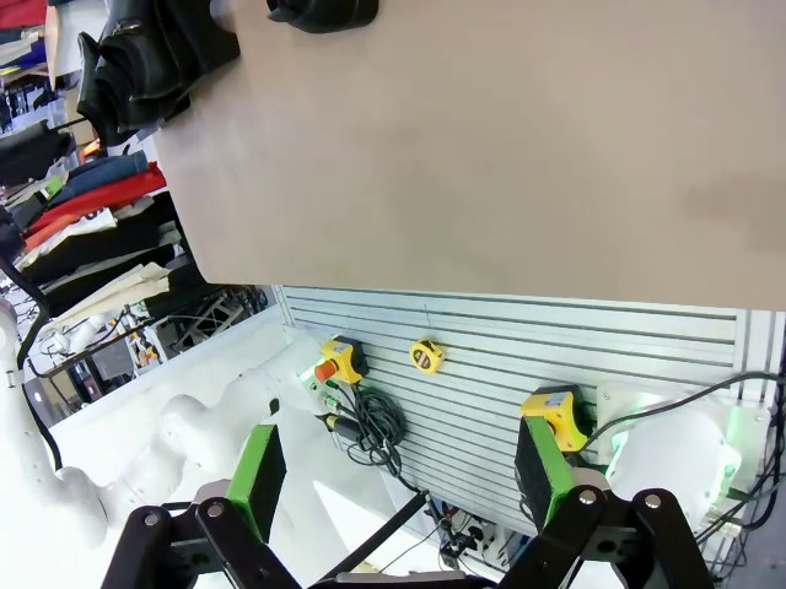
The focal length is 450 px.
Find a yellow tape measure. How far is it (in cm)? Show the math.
Location: (426, 355)
Opposite edges: (410, 348), (440, 363)
Span in pixels = √((440 − 410)² + (363 − 348)²) = 34 px
True span ≈ 6.0 cm
Depth = focal length × true span / span in pixels = 450 × 6.0 / 34 = 79.4 cm
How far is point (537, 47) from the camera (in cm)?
29.3
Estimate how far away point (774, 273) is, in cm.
23.5
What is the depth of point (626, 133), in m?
0.279
